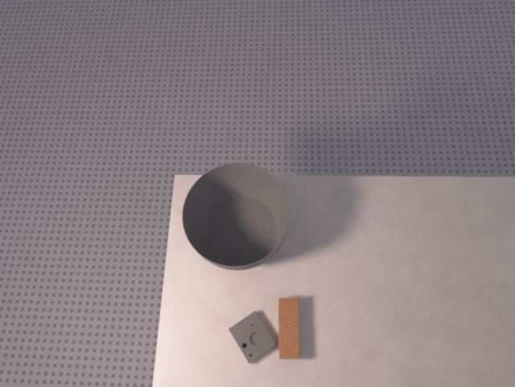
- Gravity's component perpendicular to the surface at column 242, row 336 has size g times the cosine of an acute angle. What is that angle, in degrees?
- about 0 degrees
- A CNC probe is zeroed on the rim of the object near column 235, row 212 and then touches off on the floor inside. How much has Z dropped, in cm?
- about 14.0 cm
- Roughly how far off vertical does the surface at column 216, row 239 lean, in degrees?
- about 90 degrees
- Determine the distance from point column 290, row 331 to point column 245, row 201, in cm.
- about 35.9 cm
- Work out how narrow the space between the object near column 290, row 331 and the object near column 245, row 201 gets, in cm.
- about 9.0 cm
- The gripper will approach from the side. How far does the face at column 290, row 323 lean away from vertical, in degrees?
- about 90 degrees
